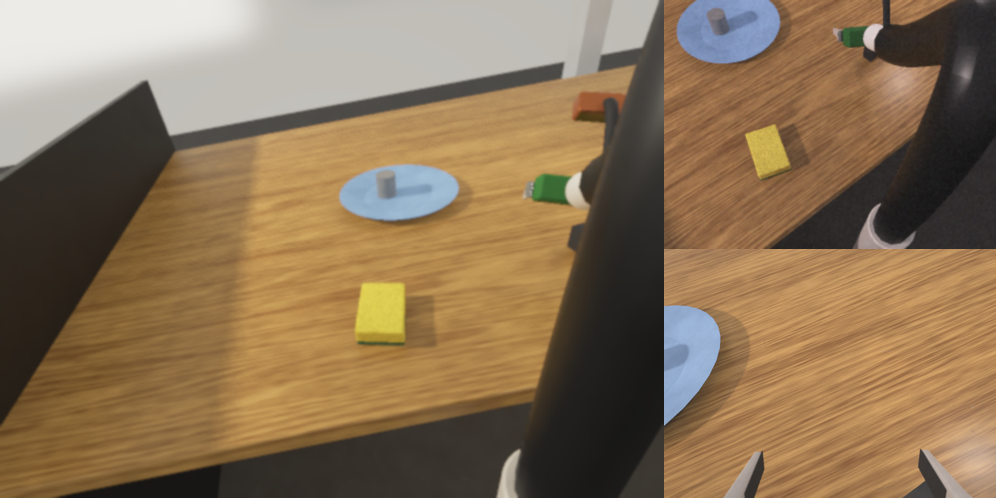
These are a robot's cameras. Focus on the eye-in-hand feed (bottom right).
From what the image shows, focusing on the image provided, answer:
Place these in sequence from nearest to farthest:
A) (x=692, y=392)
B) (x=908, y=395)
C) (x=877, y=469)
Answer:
(x=877, y=469) < (x=908, y=395) < (x=692, y=392)

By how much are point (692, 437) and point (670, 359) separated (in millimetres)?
136

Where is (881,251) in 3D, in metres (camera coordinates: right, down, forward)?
(0.092, -0.219, 0.447)

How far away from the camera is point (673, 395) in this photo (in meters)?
0.29

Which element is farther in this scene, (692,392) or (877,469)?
(692,392)

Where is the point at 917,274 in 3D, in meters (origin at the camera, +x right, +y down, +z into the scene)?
(0.136, -0.154, 0.388)

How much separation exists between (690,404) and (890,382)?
233mm

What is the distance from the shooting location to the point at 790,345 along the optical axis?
33.1 centimetres

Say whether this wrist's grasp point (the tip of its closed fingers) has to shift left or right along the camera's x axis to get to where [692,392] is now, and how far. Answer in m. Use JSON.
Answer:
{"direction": "left", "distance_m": 0.161}

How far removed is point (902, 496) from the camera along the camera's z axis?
0.667ft

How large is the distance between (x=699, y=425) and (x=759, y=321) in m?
0.17

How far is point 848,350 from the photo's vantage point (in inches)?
12.24

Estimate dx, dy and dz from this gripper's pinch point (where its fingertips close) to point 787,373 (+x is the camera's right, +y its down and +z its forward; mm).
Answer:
(-59, -52, 148)

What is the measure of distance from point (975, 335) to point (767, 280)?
340 millimetres

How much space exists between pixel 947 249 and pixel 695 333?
0.42 m

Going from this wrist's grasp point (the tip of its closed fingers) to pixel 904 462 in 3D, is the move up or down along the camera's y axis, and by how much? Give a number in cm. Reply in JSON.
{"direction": "down", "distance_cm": 2.6}

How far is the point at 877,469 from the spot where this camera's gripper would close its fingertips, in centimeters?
8.1

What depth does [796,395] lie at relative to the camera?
0.28m

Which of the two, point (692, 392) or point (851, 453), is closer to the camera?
point (851, 453)

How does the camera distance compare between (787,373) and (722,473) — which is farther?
(787,373)

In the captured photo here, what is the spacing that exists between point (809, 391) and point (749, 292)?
0.24 meters

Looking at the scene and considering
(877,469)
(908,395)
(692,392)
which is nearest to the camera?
(877,469)

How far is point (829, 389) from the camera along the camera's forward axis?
0.28m

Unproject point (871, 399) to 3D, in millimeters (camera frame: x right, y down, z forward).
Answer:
(44, 28, 263)

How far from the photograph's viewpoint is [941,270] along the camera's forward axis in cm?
38.6

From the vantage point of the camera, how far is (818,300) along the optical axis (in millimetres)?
382

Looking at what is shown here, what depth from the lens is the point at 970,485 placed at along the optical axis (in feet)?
0.66
